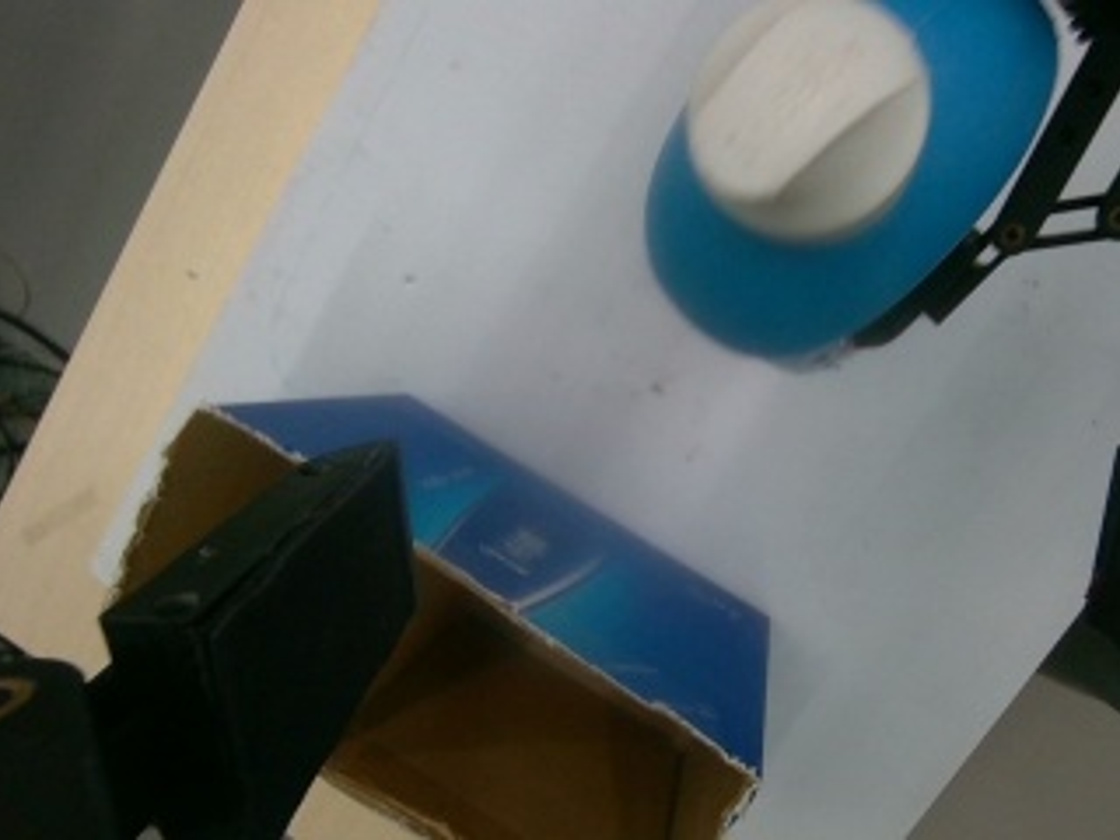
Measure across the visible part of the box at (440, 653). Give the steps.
True size: about 16.9 cm
Endpoints: (354, 795), (544, 485)
Size in the image = sqrt((544 - 354)^2 + (795 - 485)^2) = 364 px
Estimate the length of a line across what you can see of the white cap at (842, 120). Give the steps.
True size: about 3.1 cm
Endpoints: (691, 120), (925, 120)
Size in the image = 925 - 691 = 234 px
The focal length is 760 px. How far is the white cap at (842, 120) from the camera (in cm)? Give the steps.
Distance = focal length * true size / size in the image = 760 * 3.1 / 234 = 10.1 cm
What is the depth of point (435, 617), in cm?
42.1
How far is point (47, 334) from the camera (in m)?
1.25
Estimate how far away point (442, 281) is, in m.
0.43
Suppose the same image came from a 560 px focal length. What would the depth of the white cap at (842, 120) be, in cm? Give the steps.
Distance = focal length * true size / size in the image = 560 * 3.1 / 234 = 7.4 cm
